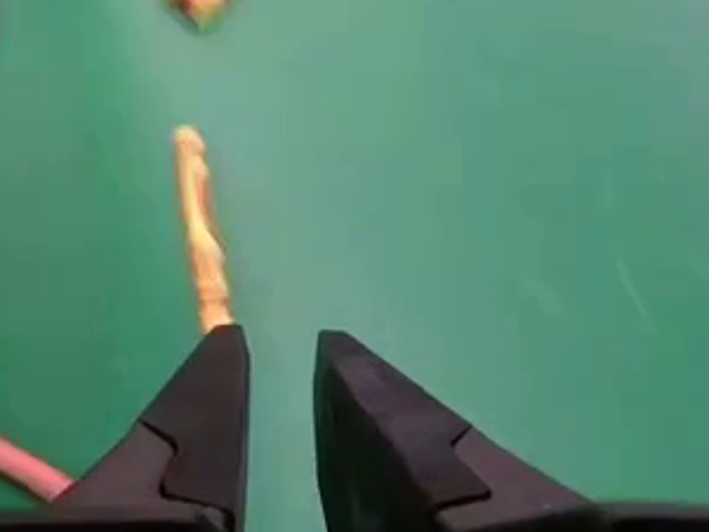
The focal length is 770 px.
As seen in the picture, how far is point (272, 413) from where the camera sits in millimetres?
224

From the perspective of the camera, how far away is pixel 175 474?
0.065m

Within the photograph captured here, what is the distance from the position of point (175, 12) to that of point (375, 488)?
285 mm

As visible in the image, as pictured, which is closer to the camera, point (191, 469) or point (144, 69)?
point (191, 469)

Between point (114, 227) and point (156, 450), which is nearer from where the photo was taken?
point (156, 450)

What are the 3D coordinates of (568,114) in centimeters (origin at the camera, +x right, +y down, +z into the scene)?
(7.8, -5.7, 30.7)

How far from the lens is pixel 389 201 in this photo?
27.4cm

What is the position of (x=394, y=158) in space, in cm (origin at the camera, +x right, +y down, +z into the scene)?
(1.3, -3.9, 28.6)

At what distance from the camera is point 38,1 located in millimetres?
318

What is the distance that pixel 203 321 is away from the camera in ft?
0.772

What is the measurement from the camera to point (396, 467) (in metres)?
0.075

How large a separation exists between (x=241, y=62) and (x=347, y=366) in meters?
0.236

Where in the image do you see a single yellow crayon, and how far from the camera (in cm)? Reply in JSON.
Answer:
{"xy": [199, 231], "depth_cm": 25.0}

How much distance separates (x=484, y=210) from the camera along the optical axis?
277mm

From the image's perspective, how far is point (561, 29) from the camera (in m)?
0.335

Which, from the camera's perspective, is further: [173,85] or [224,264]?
[173,85]

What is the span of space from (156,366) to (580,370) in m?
0.126

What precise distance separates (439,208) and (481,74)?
7.2cm
